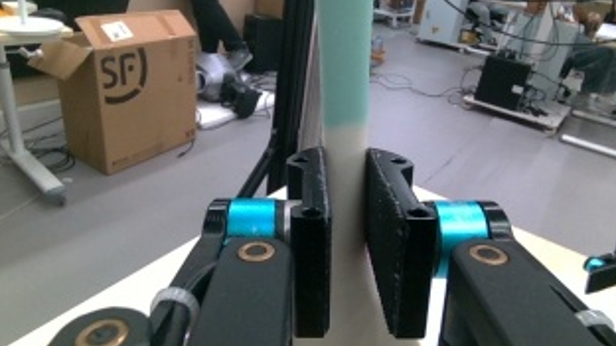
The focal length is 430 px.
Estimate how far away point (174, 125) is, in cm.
203.1
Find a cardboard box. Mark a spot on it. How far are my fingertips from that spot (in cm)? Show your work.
Where the fingertips would meet: at (340, 194), depth ≈ 11.4 cm
Cardboard box: at (121, 66), depth ≈ 167.6 cm
Ahead = object depth − fingertip depth = 167.6 − 11.4 = 156.2 cm
Right of the fingertips ≈ -72.7 cm
Down from the fingertips ≈ -39.9 cm
Total distance = √(ahead² + right² + down²) = √(156.2² + (-72.7)² + (-39.9)²) = 176.8 cm
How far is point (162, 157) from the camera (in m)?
2.015
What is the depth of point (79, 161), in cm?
188.9
